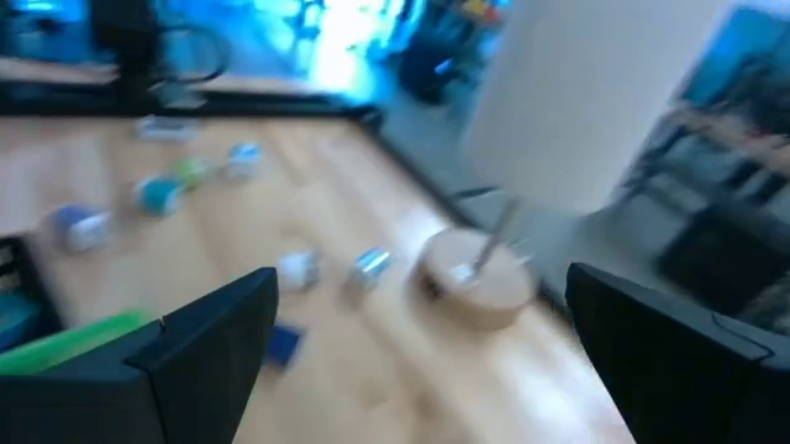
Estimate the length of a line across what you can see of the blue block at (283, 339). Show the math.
Actual span ~ 3.4 cm
Endpoints: (276, 363), (288, 325)
Apparent span = sqrt((288 - 276)**2 + (363 - 325)**2) = 40 px
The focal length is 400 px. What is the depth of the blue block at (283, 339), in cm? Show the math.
Distance from the camera = focal length * actual span / apparent span = 400 * 3.4 / 40 = 34.0 cm
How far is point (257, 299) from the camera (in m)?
0.093
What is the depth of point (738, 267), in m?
2.246
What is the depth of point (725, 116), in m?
2.712
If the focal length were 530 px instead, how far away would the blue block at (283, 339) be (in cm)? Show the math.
Distance from the camera = focal length * actual span / apparent span = 530 * 3.4 / 40 = 45.0 cm
